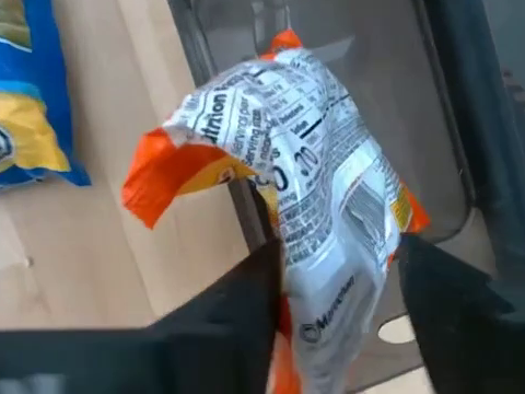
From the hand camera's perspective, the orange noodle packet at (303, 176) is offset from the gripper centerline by 2.8cm up.
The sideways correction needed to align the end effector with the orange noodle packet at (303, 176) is 1.0cm left.
